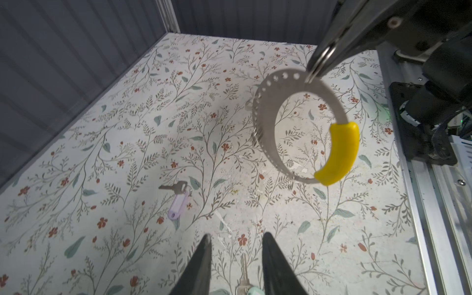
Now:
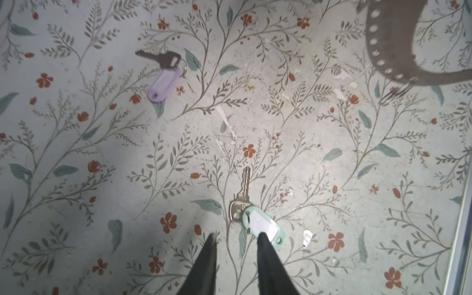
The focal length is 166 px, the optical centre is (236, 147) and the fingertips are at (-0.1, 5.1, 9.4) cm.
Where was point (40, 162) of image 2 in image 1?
[97, 287]
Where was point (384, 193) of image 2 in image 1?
[352, 249]
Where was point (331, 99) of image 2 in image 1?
[292, 184]
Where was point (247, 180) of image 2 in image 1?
[245, 265]
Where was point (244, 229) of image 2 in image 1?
out of view
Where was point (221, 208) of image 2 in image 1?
out of view
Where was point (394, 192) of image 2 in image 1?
[360, 247]
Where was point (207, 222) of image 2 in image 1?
out of view
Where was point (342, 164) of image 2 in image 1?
[313, 233]
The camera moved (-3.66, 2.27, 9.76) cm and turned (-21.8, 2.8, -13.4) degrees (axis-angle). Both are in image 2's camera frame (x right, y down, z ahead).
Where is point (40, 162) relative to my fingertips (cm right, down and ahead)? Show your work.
Same point in image 1: (97, 287)
Lens distortion: small
Without the rotation = (97, 287) rotated by (21.8, -2.8, 13.4) degrees = (90, 176)
Disparity in x = 90 - 40 = 50 px
Pixels from centre = 90 - 236 = -146 px
Depth = (focal length · move right - pixels from centre · move ahead) / disparity = (166 · (-3.66) - (-146) · 9.76) / 50 = (-607.56 - (-1424.96)) / 50 = 817.4 / 50 = 16.3 cm
Right of the camera = (x - centre x) · depth / focal length = (40 - 236) · 16.3 / 166 = -19.2 cm
Down from the camera = (y - centre y) · depth / focal length = (162 - 147) · 16.3 / 166 = 1.5 cm
From the fingertips = (right, down, depth) - fingertips = (-19.2, 1.5, 16.3) - (-0.1, 5.1, 9.4) = (-19.1, -3.6, 6.9) cm
Between the fingers? no
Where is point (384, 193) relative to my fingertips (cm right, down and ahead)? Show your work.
Same point in image 1: (352, 249)
Lens distortion: small
Without the rotation = (352, 249) rotated by (21.8, -2.8, 13.4) degrees = (309, 192)
Disparity in x = 309 - 384 = -75 px
Pixels from centre = 309 - 236 = 73 px
Depth = (focal length · move right - pixels from centre · move ahead) / disparity = (166 · (-3.66) - 73 · 9.76) / (-75) = (-607.56 - 712.48) / (-75) = -1320.04 / (-75) = 17.6 cm
Right of the camera ≈ 15.8 cm
Down from the camera ≈ 4.5 cm
From the fingertips = (right, down, depth) - fingertips = (15.8, 4.5, 17.6) - (-0.1, 5.1, 9.4) = (15.9, -0.6, 8.2) cm
Between the fingers? no
